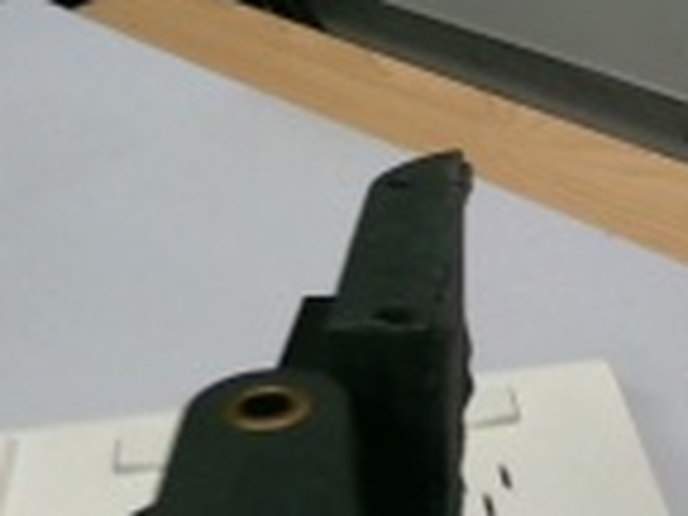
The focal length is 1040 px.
1. what depth is pixel 241,183 at
[millimetres]
468 mm
2. Out of pixel 83,336 and pixel 203,174, which is closer in?
Pixel 83,336
3. How far back from the lens is pixel 179,222, in millimetres?
448 mm
4. I'd like the distance from the camera to pixel 561,126. [millimetres]
527 mm
5. Let me know the depth of pixel 231,298. [millimetres]
406 mm
6. Need depth of pixel 203,50 from the camera. [millimetres]
618 mm
